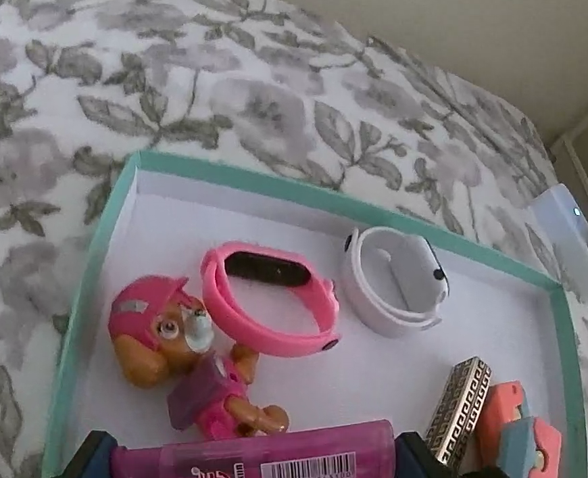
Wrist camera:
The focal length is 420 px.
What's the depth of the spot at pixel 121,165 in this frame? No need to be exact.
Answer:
8 in
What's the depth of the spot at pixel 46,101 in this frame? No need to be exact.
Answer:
9 in
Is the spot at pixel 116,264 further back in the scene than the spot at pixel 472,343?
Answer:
no
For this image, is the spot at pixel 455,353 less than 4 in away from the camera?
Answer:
no
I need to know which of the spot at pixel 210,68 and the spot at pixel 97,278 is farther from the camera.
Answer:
the spot at pixel 210,68
